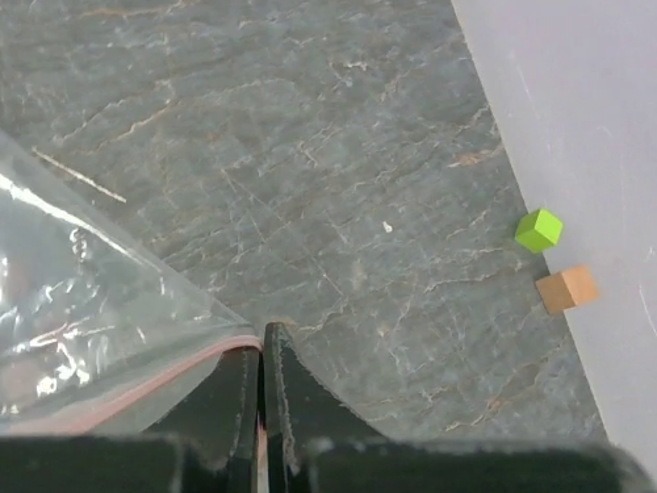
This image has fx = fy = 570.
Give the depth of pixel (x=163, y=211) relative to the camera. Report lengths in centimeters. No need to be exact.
Looks like 38 centimeters.

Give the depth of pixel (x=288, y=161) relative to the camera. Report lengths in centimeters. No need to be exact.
Looks like 44 centimeters.

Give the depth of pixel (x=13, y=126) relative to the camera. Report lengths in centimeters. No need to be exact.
Looks like 36 centimeters.

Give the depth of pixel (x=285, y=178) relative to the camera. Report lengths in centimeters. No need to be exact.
Looks like 43 centimeters.

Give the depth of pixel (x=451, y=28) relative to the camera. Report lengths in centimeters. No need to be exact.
Looks like 56 centimeters.

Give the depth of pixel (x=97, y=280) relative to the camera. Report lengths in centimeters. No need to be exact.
Looks like 34 centimeters.

